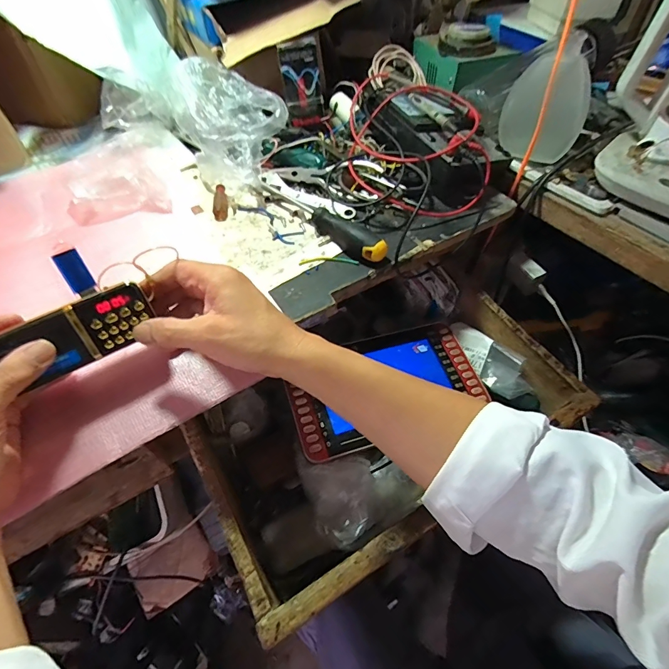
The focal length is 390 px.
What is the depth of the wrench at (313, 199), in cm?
48.3
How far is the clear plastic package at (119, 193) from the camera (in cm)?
46.2
